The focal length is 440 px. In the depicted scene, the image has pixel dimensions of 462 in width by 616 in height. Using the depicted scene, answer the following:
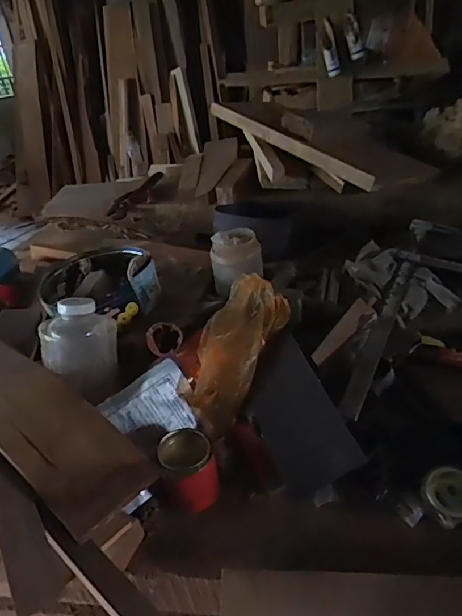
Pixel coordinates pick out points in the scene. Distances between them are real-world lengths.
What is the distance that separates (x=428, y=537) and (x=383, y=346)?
0.284 meters

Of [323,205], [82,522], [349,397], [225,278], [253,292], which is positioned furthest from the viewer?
[323,205]

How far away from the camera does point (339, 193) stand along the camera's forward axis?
1.071 meters

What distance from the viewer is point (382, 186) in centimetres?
96.8

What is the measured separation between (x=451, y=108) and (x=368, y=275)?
76.0 cm

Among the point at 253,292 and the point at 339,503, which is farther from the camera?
the point at 253,292

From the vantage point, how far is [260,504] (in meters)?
0.562

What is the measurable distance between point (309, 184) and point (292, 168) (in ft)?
0.303

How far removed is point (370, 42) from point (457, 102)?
0.885m

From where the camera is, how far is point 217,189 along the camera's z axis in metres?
1.188

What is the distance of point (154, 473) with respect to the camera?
54.7 cm

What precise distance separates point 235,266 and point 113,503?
45.0cm

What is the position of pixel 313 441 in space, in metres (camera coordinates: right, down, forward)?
(0.110, 0.179, 0.589)

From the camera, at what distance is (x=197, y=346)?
68.5cm

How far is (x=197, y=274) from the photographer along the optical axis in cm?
95.7

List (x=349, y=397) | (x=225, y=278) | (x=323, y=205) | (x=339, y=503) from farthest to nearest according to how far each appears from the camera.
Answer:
(x=323, y=205) → (x=225, y=278) → (x=349, y=397) → (x=339, y=503)

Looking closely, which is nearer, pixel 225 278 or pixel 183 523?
pixel 183 523

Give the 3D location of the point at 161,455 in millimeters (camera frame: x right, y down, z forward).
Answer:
(-90, 190, 566)

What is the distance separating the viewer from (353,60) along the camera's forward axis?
5.400ft

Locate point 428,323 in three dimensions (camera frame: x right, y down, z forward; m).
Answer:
(0.331, 0.025, 0.736)

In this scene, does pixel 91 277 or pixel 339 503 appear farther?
pixel 91 277

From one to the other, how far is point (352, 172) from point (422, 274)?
32.9 cm

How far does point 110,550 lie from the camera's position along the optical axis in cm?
53.3
